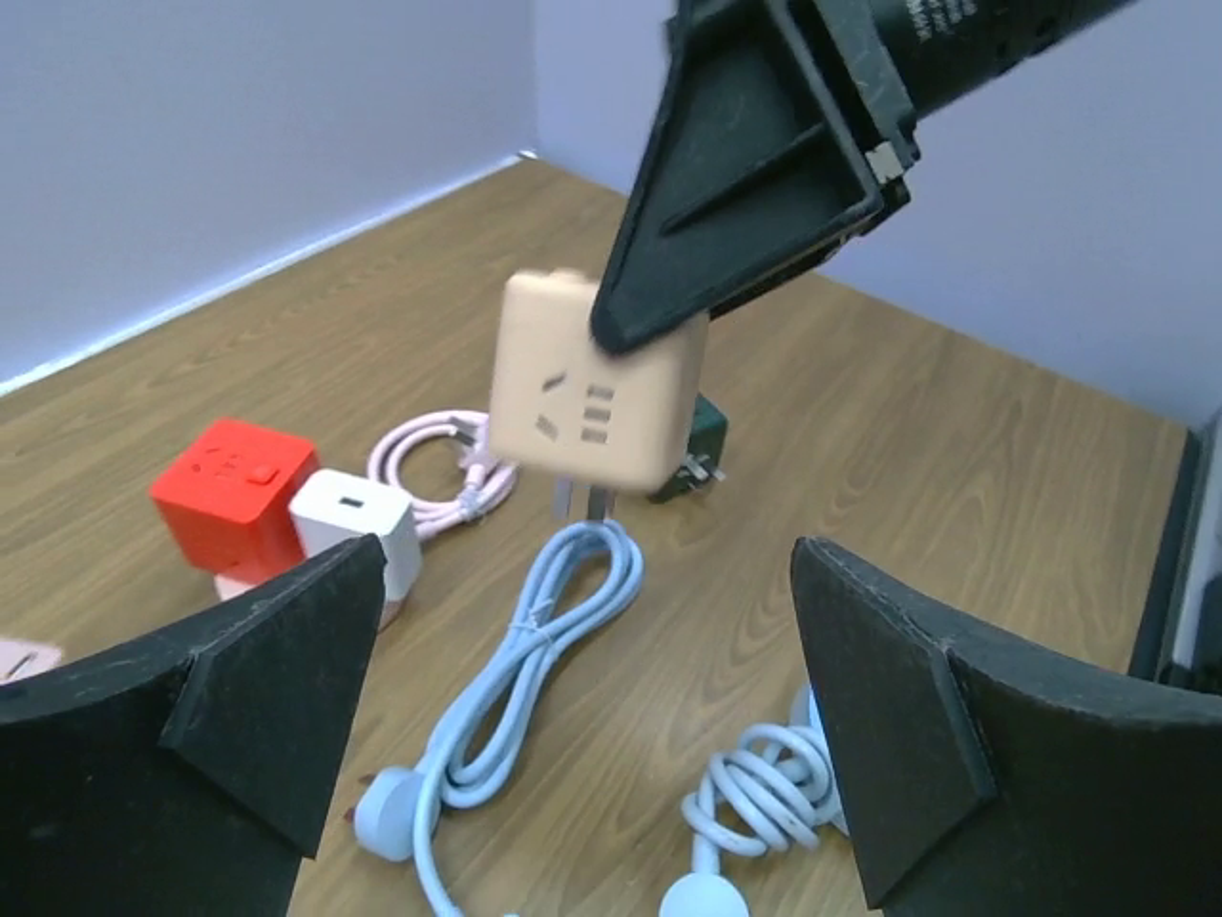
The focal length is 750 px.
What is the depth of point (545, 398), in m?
0.216
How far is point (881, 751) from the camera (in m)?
0.103
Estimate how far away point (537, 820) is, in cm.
35.1
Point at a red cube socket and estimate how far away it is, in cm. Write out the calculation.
Location: (222, 497)
Edge pixels: (213, 572), (253, 424)
Size in the image = √((253 − 213)² + (572 − 424)²) = 153 px
Physical size ≈ 8.0 cm
Distance from the camera = focal length × physical size / size in the image = 750 × 8.0 / 153 = 39.2 cm
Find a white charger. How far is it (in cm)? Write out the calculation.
Location: (337, 507)
Edge pixels: (310, 478), (413, 579)
Size in the image = √((413 − 310)² + (579 − 478)²) = 144 px
Physical size ≈ 7.4 cm
Distance from the camera = focal length × physical size / size in the image = 750 × 7.4 / 144 = 38.5 cm
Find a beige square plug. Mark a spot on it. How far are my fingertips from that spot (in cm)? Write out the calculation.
Where the fingertips would meet: pixel (586, 550), depth ≈ 14.9 cm
Beige square plug: pixel (583, 415), depth ≈ 21.4 cm
Ahead = object depth − fingertip depth = 21.4 − 14.9 = 6.5 cm
Right of the fingertips ≈ -0.4 cm
Down from the fingertips ≈ -3.1 cm
Total distance = √(ahead² + right² + down²) = √(6.5² + (-0.4)² + (-3.1)²) = 7.2 cm
